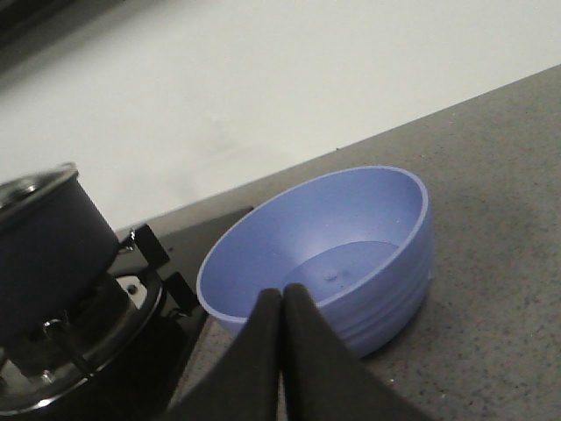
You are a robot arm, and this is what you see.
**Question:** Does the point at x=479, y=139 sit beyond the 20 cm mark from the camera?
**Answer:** yes

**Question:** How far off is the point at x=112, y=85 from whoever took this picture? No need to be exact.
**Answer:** 59 cm

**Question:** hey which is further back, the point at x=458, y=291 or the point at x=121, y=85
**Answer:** the point at x=121, y=85

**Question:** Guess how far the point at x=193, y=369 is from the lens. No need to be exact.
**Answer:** 31 cm

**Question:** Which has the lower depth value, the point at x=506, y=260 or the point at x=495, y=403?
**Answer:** the point at x=495, y=403

